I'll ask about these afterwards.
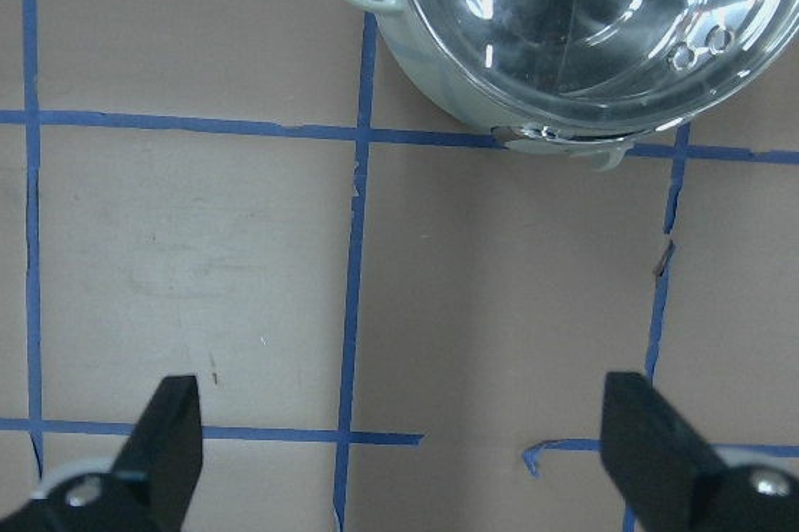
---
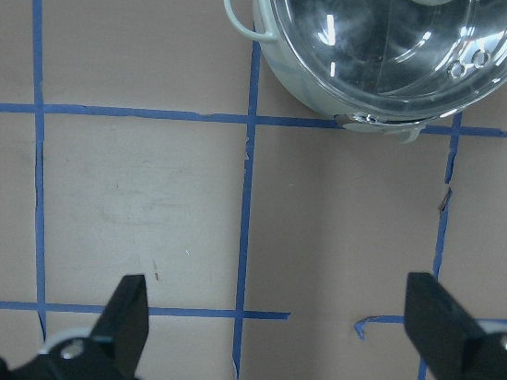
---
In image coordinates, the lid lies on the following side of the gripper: right.
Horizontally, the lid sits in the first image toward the right.
